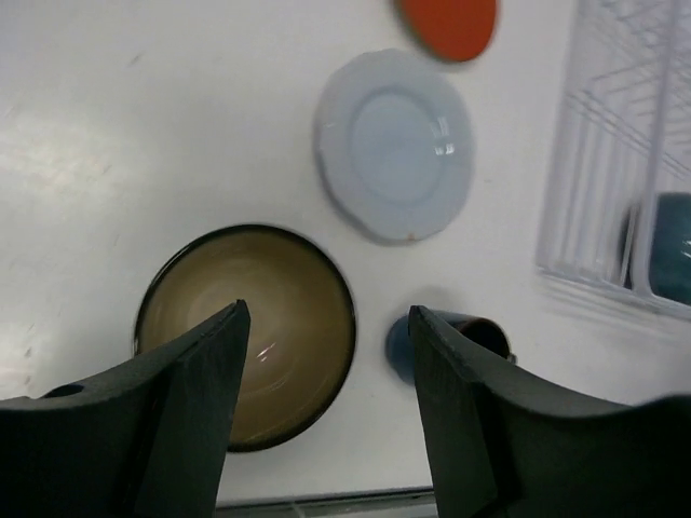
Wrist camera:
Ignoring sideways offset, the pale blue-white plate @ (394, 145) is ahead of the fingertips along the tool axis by two hundred seven millimetres.
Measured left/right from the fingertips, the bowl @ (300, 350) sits twenty-three millimetres left.
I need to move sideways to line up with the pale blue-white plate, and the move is forty-four millimetres right.
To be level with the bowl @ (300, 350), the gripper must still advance fifty millimetres.
